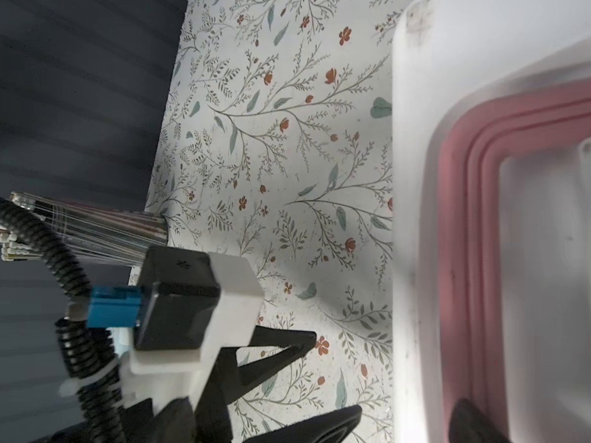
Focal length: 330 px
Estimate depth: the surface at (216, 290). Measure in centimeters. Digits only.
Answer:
13
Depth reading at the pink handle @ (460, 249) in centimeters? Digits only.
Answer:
11
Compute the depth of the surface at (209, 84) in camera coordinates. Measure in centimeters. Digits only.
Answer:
52
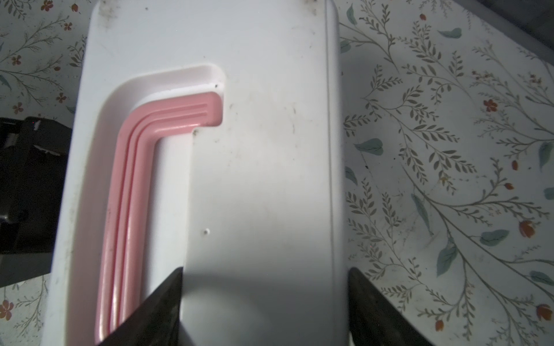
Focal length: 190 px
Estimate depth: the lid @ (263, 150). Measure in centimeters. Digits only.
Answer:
9
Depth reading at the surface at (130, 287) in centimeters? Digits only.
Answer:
9
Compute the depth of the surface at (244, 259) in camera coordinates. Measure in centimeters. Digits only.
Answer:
8
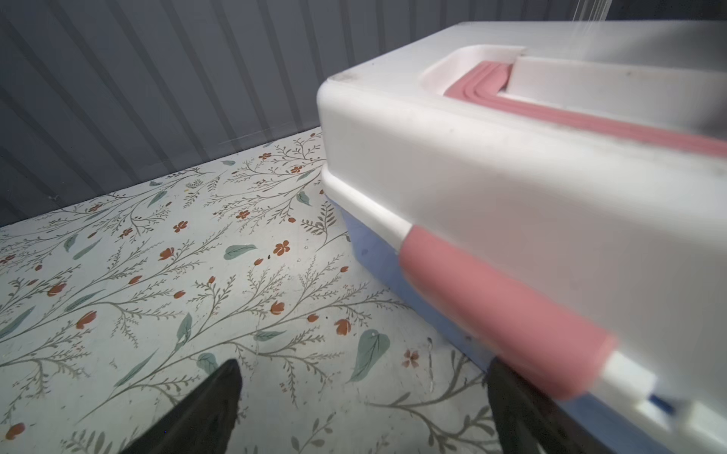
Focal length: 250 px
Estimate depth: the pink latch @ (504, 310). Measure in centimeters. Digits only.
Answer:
8
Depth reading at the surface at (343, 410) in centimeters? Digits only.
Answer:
14
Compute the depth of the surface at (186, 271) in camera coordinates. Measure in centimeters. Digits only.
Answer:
24
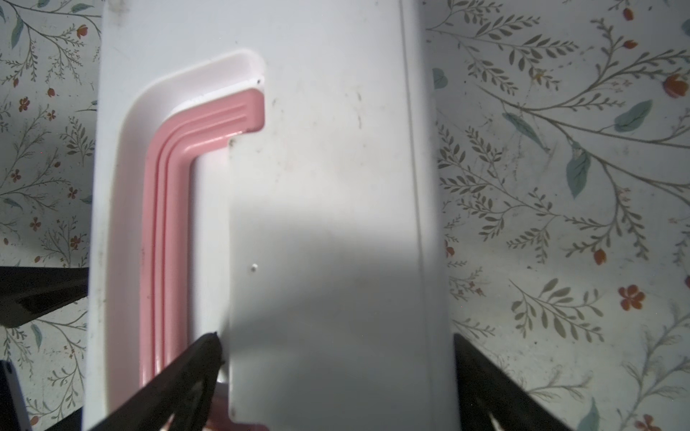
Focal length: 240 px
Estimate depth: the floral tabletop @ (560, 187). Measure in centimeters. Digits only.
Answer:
18
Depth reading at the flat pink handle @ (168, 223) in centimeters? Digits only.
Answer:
10
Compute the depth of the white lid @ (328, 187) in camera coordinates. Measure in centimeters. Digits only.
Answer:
8
